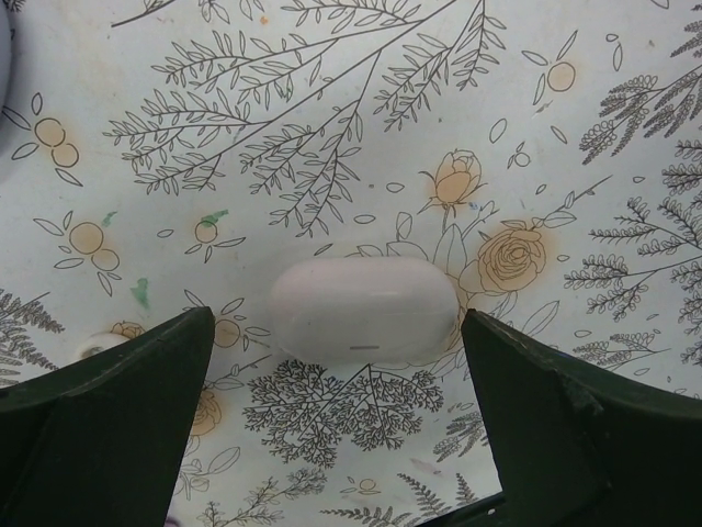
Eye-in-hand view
### Is the charging case at [364, 311] left or right of the gripper, and by how much?
Right by 0.9 cm.

